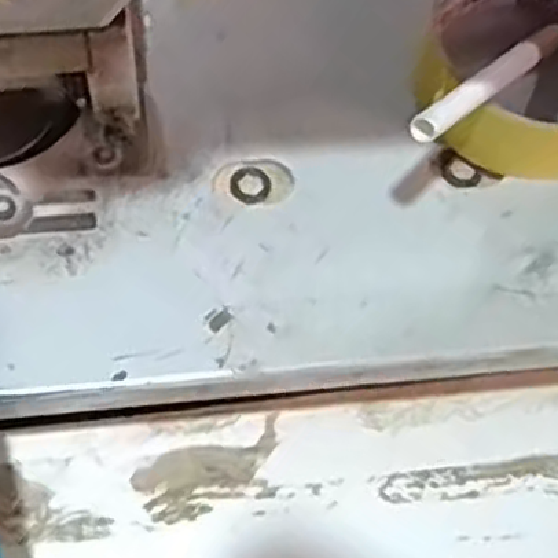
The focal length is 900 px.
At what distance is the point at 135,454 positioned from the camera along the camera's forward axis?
0.320 m

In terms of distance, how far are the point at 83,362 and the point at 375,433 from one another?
11.4 centimetres

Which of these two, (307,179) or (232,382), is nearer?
(232,382)

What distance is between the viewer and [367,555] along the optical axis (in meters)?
0.313

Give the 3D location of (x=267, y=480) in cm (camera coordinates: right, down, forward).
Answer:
(-0.4, 7.1, 32.0)

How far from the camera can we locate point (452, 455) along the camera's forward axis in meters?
0.331

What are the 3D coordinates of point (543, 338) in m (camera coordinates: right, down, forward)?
(0.084, 0.019, 0.293)

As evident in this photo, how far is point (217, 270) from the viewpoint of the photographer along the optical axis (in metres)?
0.296

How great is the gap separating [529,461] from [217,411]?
0.373 ft

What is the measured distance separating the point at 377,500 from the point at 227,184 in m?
0.123

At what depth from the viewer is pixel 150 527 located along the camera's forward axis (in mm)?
310

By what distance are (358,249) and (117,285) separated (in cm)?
8.1

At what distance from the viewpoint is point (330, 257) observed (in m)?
0.301

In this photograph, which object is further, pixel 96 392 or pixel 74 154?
pixel 74 154

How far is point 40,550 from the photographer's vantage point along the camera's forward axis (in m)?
0.304

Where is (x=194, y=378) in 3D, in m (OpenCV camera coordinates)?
(-0.026, 0.031, 0.280)

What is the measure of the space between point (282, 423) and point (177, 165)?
0.101 m

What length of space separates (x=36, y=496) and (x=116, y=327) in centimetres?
7.2

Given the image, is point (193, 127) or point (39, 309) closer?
point (39, 309)

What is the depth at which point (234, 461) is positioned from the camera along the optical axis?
322mm

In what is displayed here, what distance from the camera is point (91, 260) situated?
29.3 centimetres
